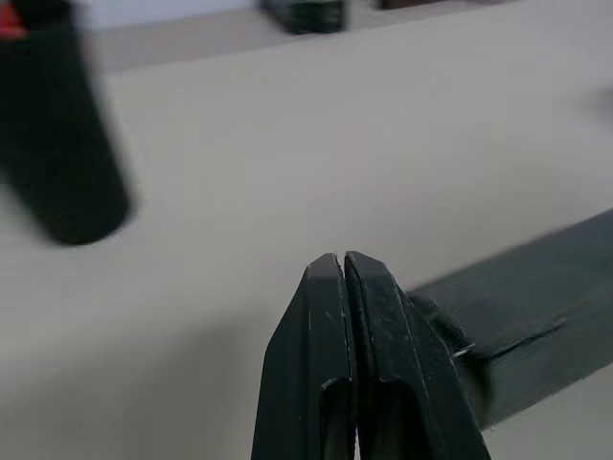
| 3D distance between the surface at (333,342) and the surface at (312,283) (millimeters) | 16 |
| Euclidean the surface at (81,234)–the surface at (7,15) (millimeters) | 116 |
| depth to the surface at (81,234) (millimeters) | 221 |
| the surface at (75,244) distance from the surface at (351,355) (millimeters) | 220 |
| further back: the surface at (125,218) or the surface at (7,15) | surface at (125,218) |
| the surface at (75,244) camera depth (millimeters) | 225 |
